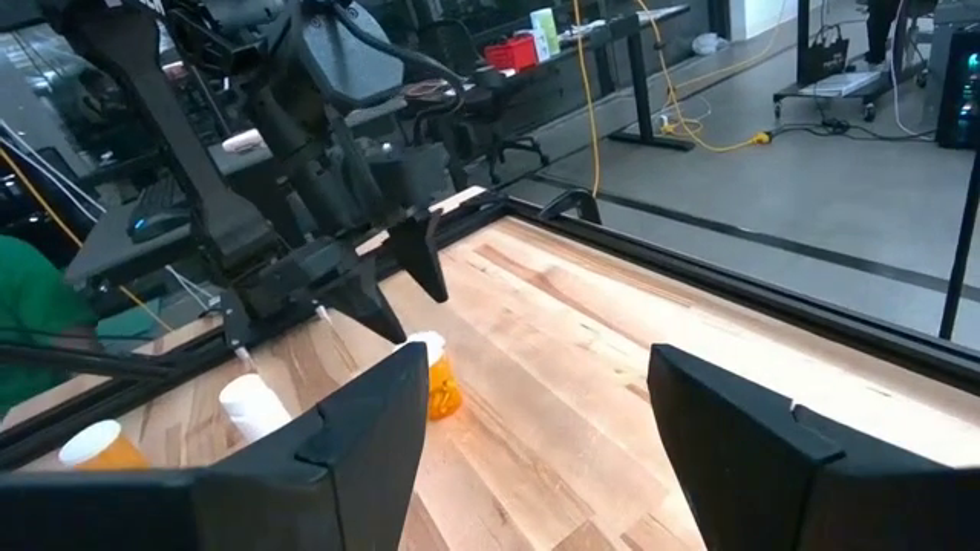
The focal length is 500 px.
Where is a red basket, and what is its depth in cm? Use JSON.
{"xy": [512, 54], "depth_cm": 241.4}
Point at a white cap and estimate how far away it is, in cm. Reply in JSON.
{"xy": [89, 443], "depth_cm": 43.2}
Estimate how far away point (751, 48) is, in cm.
435.9
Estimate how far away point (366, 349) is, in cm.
56.0
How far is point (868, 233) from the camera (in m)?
1.974
